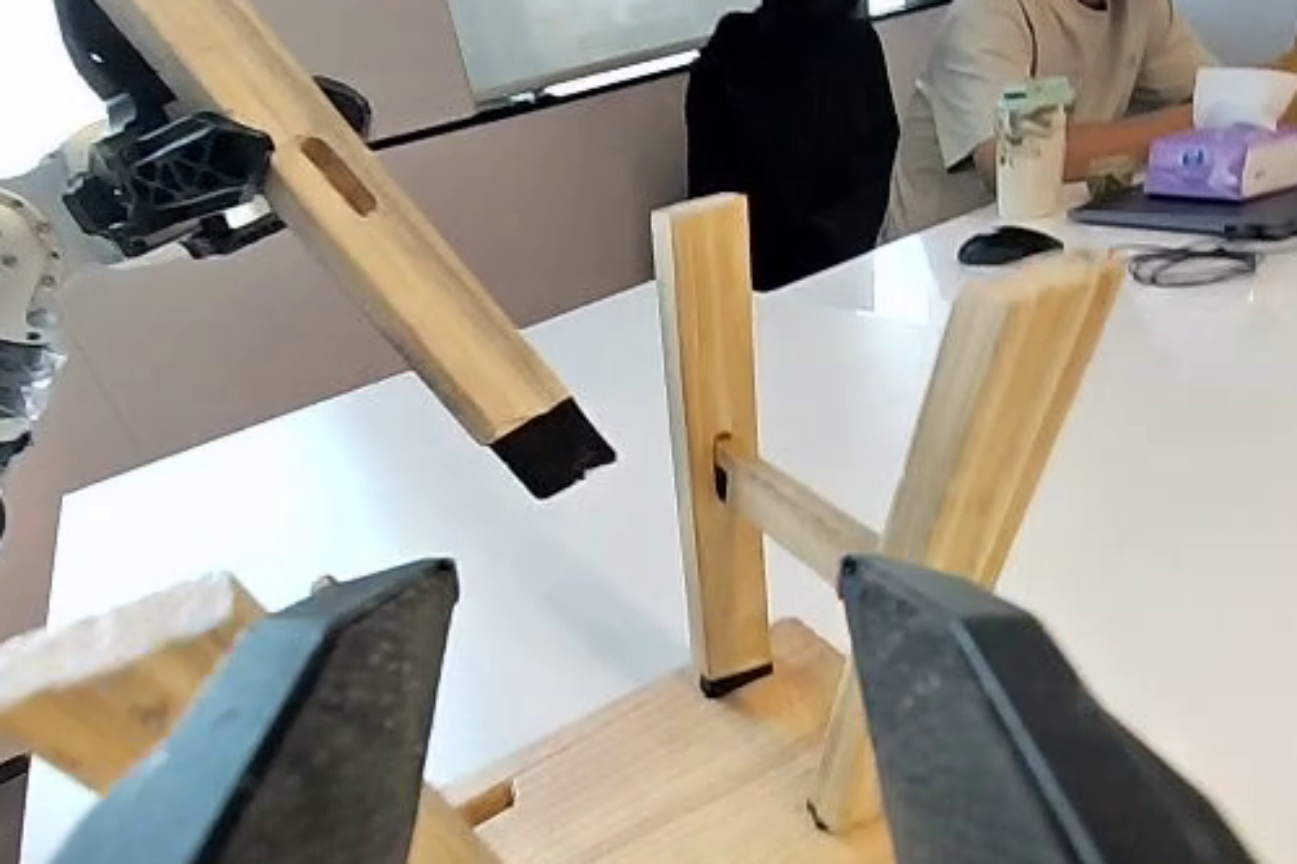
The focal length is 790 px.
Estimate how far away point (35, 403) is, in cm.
38.0
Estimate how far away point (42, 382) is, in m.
0.377
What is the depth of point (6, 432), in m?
0.372
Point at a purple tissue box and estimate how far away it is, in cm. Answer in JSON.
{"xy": [1223, 164], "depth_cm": 81.3}
